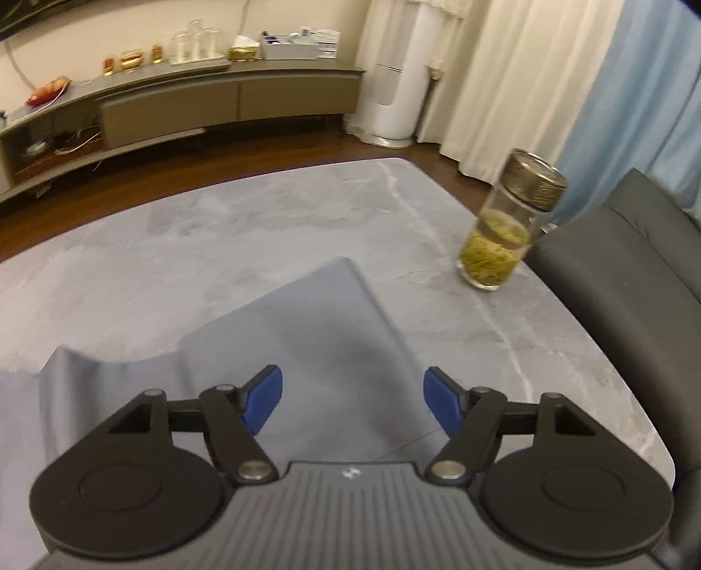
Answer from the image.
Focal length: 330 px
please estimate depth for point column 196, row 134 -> 112.1 centimeters
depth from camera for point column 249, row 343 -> 26.0 centimeters
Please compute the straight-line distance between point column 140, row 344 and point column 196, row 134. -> 123.8 centimeters
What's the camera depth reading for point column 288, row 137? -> 148.7 centimeters
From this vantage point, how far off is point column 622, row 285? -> 56.9 centimeters
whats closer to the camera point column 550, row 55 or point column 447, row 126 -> point column 550, row 55
